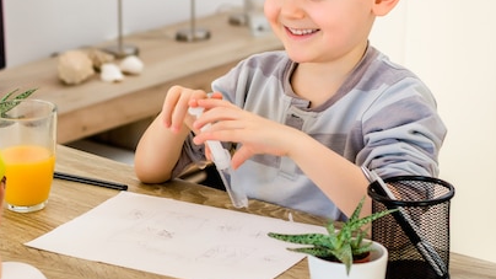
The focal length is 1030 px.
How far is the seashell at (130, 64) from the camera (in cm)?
282.8
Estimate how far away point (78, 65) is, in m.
2.75
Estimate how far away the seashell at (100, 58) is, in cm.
289.1
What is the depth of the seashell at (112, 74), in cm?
279.3
